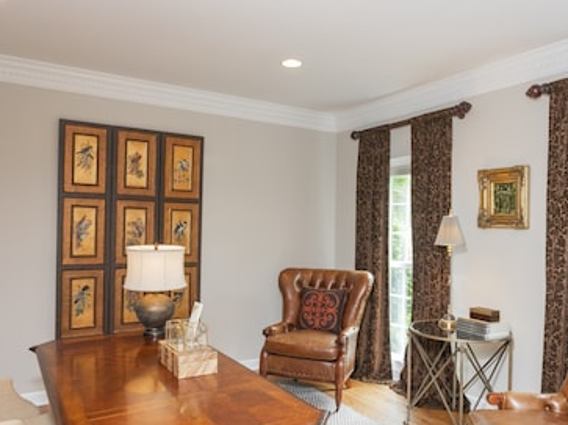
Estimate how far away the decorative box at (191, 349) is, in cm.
226.8
